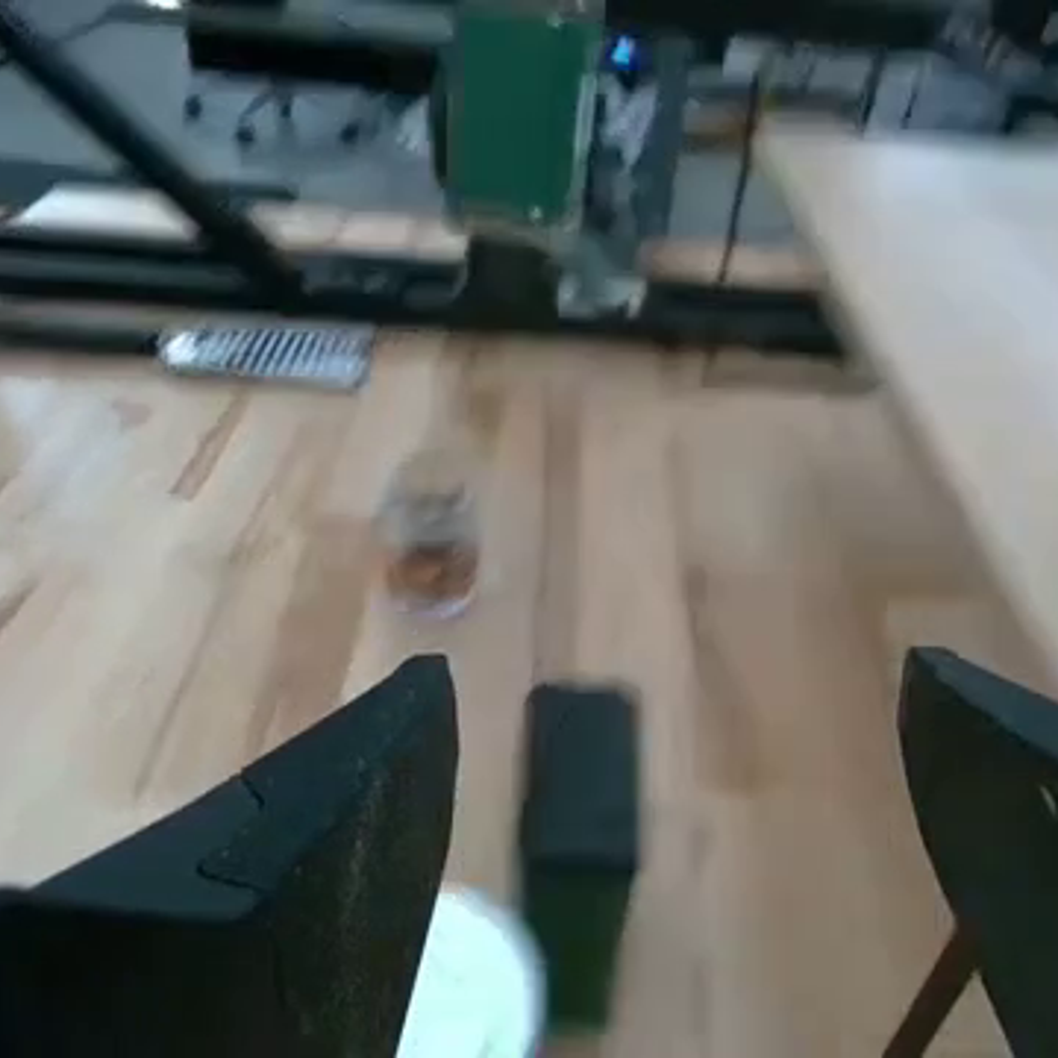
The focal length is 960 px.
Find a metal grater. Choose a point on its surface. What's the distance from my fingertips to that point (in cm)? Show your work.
Where the fingertips would meet: at (692, 694), depth ≈ 10.9 cm
Metal grater: at (283, 354), depth ≈ 55.2 cm
Forward = object depth − fingertip depth = 55.2 − 10.9 = 44.3 cm
Right of the fingertips ≈ -19.3 cm
Down from the fingertips ≈ -12.0 cm
Distance = √(forward² + right² + down²) = √(44.3² + (-19.3)² + (-12.0)²) = 49.8 cm
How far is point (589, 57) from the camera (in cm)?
30.4
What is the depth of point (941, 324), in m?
0.32
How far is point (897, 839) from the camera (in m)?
0.33
